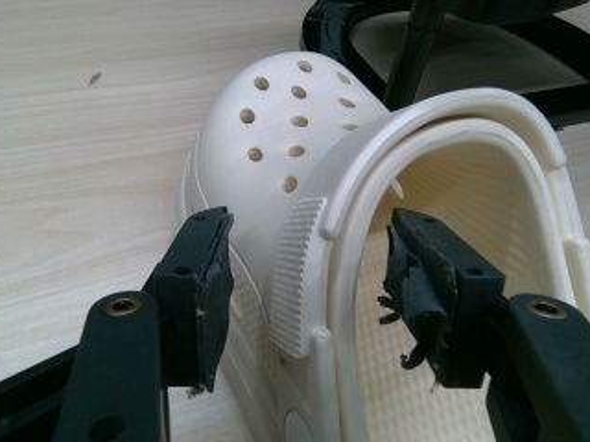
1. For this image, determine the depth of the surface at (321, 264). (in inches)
About 3.6 inches
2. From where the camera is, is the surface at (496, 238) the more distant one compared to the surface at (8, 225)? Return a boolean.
False
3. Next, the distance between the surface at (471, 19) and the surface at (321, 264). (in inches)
About 6.2 inches
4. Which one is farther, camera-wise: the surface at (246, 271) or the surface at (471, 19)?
The surface at (471, 19)
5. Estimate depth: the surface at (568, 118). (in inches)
About 11.5 inches
